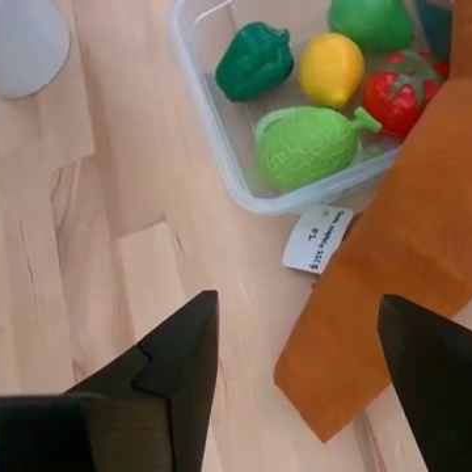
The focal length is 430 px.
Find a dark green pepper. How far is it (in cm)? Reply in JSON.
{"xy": [256, 63], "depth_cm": 28.2}
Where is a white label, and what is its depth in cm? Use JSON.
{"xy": [324, 222], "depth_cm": 27.8}
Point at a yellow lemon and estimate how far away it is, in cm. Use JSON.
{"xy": [332, 57], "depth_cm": 26.7}
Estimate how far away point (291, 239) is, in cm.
28.1
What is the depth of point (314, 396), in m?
0.236
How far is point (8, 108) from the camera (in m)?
0.382
